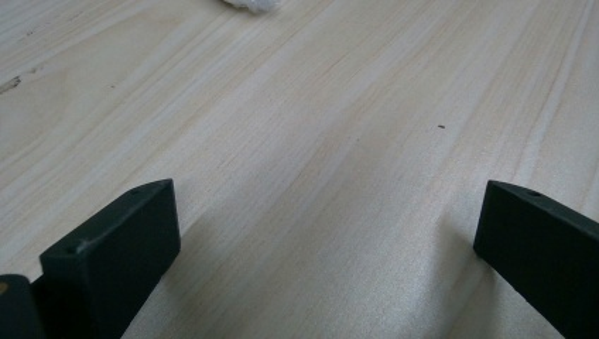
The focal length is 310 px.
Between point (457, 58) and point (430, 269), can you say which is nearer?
point (430, 269)

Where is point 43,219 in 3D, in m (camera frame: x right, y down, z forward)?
(-0.086, 0.017, 0.101)

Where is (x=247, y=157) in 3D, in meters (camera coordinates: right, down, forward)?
(-0.019, -0.004, 0.112)

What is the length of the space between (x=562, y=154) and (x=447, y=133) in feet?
0.139

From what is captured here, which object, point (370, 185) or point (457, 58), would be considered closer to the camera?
point (370, 185)

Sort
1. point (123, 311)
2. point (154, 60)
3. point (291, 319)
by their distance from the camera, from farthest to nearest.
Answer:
point (154, 60) > point (291, 319) > point (123, 311)

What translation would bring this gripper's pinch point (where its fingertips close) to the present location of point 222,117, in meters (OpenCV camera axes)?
(-0.040, -0.028, 0.006)

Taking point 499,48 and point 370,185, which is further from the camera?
point 499,48

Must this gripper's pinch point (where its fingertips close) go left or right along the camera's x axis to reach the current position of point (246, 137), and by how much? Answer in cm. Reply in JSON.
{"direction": "left", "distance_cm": 3.0}

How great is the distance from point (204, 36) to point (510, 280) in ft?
0.480

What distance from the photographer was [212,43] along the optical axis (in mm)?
138

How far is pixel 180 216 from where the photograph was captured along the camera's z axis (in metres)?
0.102

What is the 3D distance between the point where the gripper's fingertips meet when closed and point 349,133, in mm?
23

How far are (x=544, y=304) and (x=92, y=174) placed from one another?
13.8cm

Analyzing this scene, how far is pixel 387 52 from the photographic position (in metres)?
0.136

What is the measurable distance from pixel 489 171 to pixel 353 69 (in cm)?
6.6

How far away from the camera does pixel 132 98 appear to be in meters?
0.124

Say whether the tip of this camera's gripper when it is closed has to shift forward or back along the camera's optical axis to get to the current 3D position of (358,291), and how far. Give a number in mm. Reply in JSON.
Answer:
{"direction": "back", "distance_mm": 22}

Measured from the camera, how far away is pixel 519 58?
0.134 metres

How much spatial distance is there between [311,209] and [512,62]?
0.112 metres

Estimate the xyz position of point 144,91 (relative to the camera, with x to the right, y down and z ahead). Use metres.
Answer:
(-0.064, -0.032, 0.126)

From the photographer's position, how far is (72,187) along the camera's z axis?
107mm

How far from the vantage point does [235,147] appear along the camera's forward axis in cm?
11.4

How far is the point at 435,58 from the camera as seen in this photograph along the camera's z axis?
0.134 metres

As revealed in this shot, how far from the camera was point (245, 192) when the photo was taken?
0.347 feet

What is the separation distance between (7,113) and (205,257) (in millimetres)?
103

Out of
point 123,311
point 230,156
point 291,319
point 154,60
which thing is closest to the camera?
point 123,311
